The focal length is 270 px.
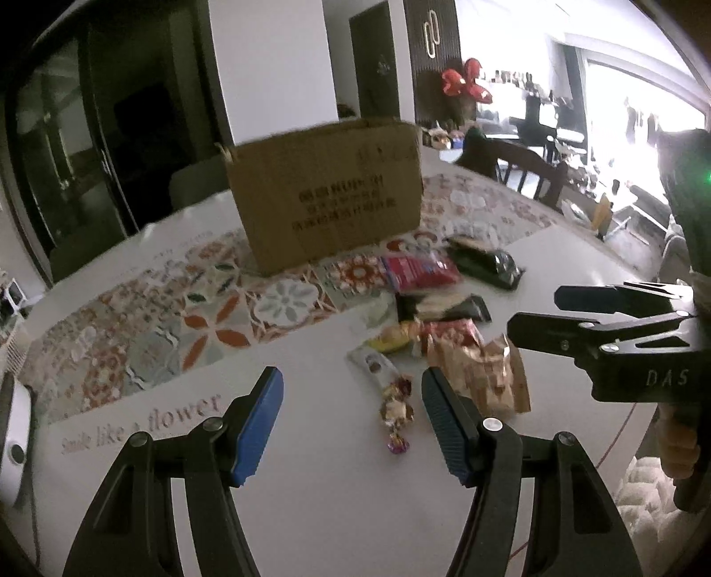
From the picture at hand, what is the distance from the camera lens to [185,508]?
134mm

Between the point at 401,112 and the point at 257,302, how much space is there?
2.860 m

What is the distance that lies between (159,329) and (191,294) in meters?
0.068

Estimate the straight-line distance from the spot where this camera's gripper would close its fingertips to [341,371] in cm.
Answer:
9.5

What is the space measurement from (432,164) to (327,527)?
0.731 meters

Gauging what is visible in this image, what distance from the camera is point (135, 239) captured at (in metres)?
0.544

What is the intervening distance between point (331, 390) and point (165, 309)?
0.266 metres

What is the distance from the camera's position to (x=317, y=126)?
35.3 cm

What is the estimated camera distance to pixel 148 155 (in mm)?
1049

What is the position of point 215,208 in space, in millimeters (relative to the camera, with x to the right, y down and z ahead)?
(-324, -221, 565)

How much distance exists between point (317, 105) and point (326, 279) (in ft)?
4.502

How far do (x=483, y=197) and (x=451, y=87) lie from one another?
2.493 metres

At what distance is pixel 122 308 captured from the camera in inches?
12.93

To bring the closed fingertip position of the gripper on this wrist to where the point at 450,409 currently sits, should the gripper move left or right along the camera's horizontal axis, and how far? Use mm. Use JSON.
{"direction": "right", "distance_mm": 33}

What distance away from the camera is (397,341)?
8.51 inches

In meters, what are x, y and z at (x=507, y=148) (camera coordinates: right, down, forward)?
(0.440, -0.435, 0.595)

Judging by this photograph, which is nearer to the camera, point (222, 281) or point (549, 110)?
point (222, 281)

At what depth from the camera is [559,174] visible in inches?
18.53

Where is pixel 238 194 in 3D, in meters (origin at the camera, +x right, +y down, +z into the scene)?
(-0.116, -0.110, 0.248)

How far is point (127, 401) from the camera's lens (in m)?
0.206

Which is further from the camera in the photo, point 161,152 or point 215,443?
point 161,152

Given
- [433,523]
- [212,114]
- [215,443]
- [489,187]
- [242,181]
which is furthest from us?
[212,114]

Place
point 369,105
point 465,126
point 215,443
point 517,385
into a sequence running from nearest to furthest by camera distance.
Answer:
point 215,443 → point 517,385 → point 465,126 → point 369,105

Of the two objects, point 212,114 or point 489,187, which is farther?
point 212,114

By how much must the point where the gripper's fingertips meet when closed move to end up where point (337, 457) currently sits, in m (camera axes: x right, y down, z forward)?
(-0.010, 0.074, 0.038)

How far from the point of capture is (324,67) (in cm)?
106.0

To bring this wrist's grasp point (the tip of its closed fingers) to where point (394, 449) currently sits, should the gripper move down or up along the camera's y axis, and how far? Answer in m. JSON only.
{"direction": "down", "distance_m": 0.062}
